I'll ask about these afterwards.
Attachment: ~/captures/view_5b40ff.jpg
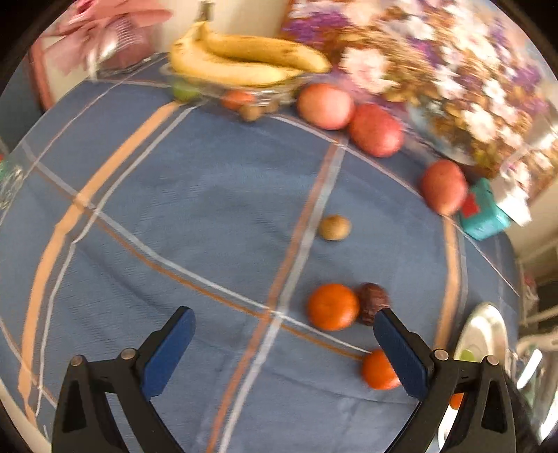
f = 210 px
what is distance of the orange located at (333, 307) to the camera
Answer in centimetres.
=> 14.6 centimeters
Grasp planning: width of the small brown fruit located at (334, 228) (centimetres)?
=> 3.2 centimeters
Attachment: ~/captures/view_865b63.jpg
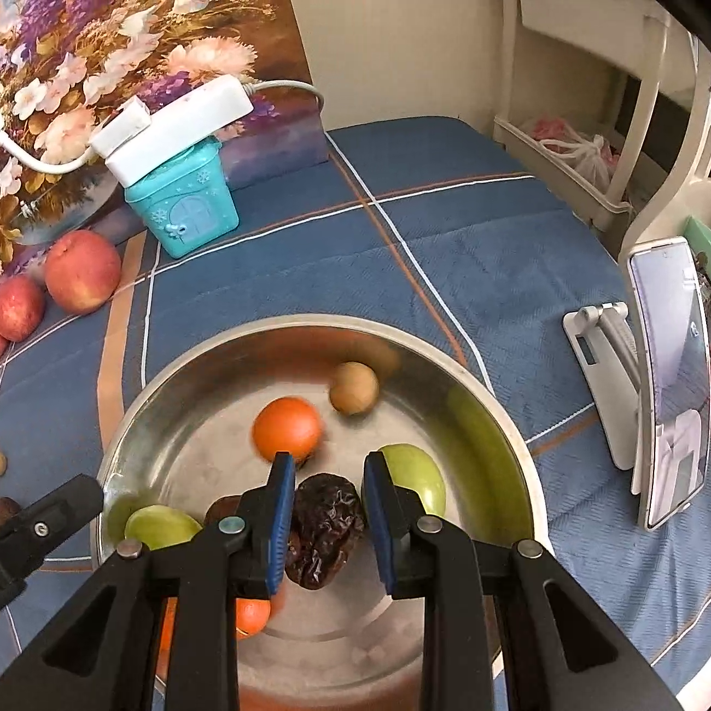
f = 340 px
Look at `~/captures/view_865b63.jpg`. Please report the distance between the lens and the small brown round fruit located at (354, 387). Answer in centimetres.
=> 16.5 centimeters
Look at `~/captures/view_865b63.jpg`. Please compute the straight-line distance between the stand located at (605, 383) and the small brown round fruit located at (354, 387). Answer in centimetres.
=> 16.4 centimeters
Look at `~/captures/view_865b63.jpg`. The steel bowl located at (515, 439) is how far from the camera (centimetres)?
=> 13.2 centimeters
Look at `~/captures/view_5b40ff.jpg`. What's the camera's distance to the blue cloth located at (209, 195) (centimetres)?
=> 18.4 centimeters
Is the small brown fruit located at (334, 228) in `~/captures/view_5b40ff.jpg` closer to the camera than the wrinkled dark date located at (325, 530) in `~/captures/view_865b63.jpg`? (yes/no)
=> no
